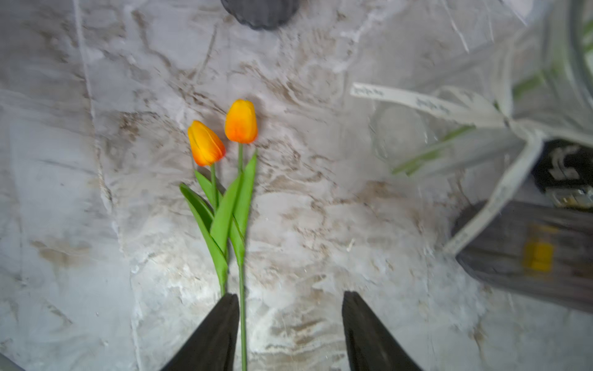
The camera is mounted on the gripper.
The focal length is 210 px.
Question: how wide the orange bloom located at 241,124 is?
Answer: 1.3 inches

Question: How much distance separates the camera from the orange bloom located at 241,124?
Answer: 8.7 inches

